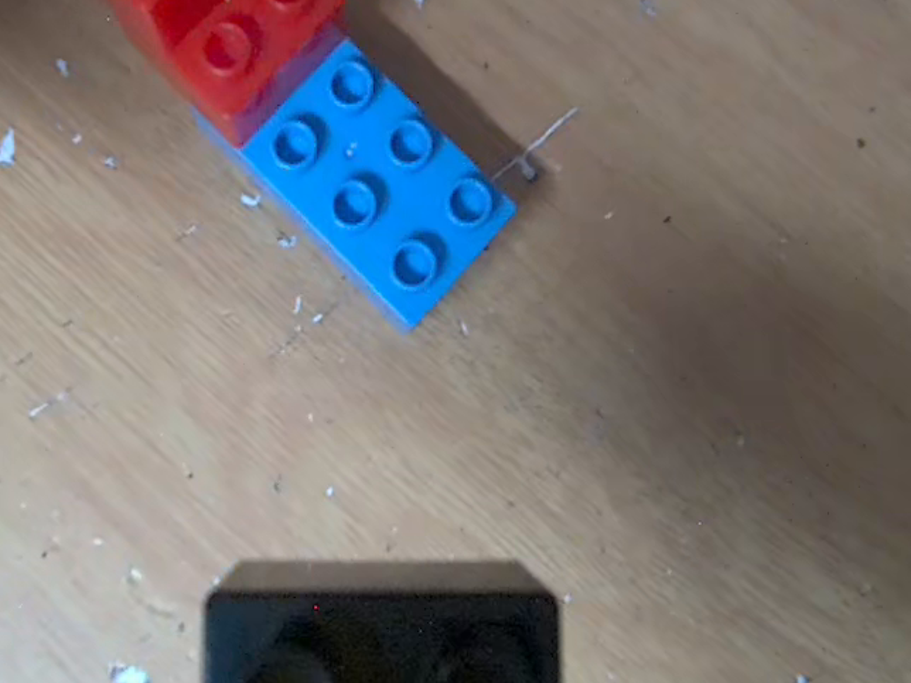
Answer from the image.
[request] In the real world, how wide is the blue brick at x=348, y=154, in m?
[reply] 0.031 m.
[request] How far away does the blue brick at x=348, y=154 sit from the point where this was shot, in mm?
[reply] 187 mm.
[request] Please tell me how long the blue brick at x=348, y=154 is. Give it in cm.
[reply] 4.7 cm.
